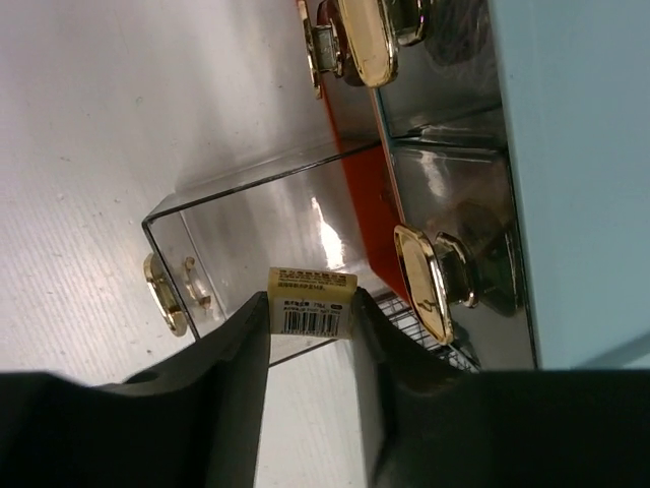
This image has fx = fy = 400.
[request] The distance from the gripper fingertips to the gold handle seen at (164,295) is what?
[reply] about 6.8 cm
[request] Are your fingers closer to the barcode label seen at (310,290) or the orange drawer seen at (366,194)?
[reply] the barcode label
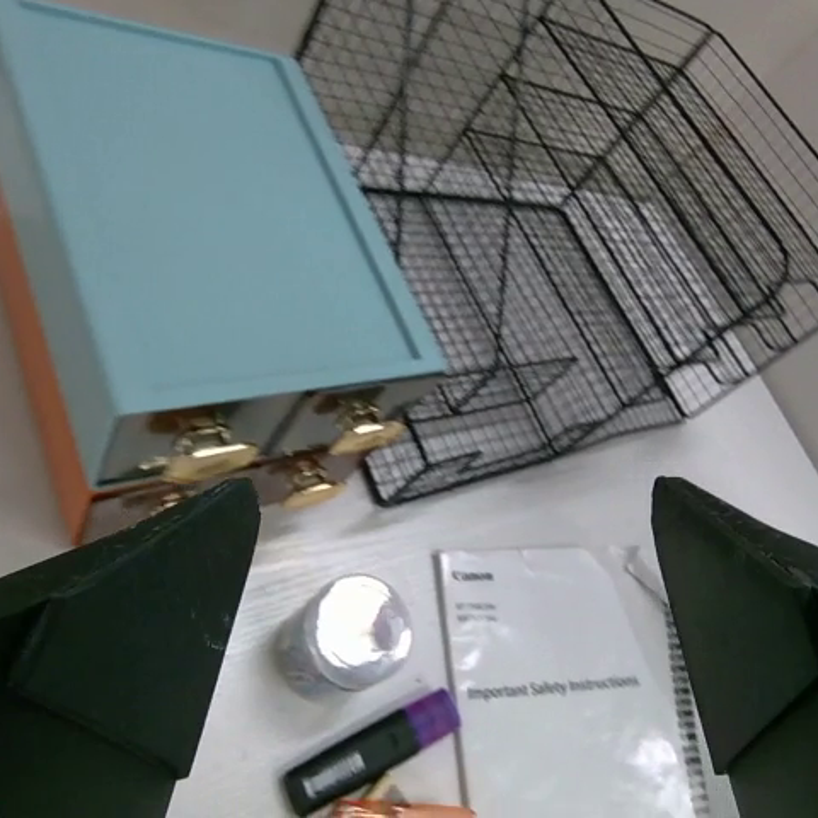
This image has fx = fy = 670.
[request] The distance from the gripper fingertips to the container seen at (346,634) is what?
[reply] about 23.2 cm
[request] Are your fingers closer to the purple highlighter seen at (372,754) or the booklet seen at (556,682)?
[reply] the purple highlighter
